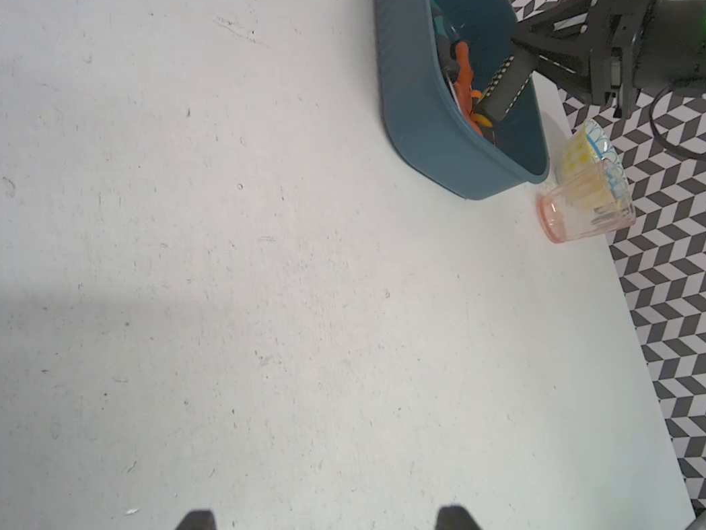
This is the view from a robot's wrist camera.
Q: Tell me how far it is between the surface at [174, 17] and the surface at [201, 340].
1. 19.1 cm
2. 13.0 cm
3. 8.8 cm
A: 1. 19.1 cm
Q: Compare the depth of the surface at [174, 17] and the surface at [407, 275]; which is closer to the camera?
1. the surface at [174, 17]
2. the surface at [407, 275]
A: 1. the surface at [174, 17]
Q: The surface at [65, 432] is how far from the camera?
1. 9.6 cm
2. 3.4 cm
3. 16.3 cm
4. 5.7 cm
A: 3. 16.3 cm
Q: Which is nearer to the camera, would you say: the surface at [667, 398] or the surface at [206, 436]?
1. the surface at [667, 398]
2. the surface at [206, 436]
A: 2. the surface at [206, 436]
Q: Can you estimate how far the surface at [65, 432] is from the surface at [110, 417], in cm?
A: 1.7 cm.
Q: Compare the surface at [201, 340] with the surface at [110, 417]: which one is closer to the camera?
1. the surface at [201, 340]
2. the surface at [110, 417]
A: 2. the surface at [110, 417]
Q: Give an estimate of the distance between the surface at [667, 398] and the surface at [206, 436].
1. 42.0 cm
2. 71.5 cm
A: 2. 71.5 cm
